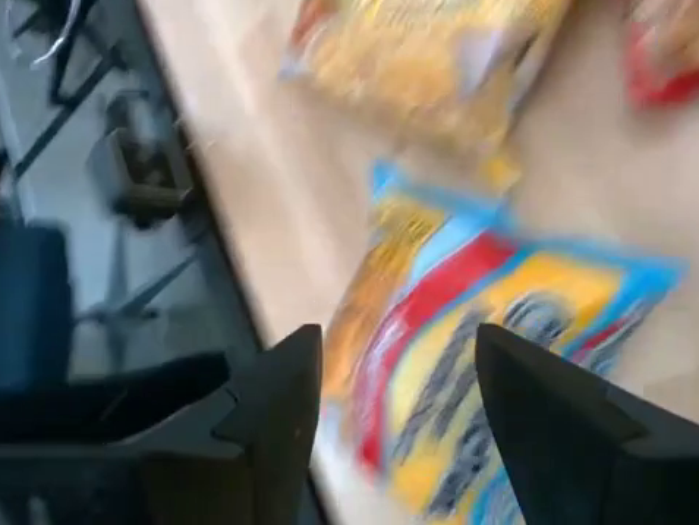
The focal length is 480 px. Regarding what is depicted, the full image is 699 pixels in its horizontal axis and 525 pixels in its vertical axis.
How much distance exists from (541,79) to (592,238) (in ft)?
0.236

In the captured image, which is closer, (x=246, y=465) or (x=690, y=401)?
(x=246, y=465)

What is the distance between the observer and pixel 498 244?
17.9 cm

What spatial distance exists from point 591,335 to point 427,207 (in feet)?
0.258

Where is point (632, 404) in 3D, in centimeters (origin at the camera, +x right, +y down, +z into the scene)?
(4.0, 2.0, 6.5)

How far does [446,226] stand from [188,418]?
145 mm

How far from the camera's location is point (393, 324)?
0.190 m

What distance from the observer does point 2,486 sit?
0.036 meters

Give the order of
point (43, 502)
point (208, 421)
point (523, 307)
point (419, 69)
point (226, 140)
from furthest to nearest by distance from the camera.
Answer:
point (226, 140), point (419, 69), point (523, 307), point (208, 421), point (43, 502)

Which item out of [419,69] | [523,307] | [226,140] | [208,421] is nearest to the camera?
[208,421]

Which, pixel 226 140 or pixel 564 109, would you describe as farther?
pixel 226 140

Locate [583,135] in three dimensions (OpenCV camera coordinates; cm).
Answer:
(9.7, -5.2, 19.3)

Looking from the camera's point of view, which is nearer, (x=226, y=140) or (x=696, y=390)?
(x=696, y=390)

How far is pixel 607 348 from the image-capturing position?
0.547ft

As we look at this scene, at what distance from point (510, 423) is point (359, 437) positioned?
11.6 cm

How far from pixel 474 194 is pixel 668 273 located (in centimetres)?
8.6

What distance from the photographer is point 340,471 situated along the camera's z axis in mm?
252

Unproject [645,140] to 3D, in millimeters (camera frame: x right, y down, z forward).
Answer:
(116, -48, 182)

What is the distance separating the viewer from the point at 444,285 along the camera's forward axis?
17.8 cm

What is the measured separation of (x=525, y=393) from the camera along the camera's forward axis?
0.084m

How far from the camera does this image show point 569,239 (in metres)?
0.195

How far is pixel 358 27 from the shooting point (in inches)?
8.10

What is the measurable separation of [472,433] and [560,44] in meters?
0.163
